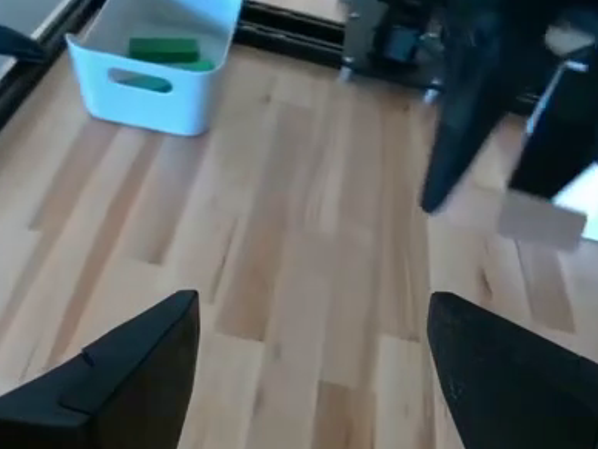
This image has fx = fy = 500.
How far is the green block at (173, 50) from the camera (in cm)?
53.6
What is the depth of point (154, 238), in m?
0.418
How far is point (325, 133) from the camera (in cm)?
53.8
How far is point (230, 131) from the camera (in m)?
0.513
